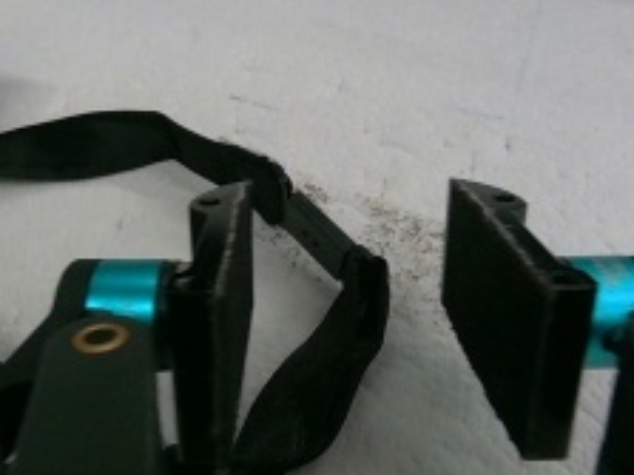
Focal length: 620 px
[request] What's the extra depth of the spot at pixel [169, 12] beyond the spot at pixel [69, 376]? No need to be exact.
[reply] By about 11 cm.
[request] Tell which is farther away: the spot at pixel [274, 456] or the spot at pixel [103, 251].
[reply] I think the spot at pixel [103, 251].
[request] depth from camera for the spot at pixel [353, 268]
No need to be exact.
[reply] Approximately 11 cm.
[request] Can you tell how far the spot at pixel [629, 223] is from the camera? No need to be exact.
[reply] Estimated at 13 cm.
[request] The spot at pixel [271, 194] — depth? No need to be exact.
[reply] The camera is 13 cm from the spot at pixel [271, 194].
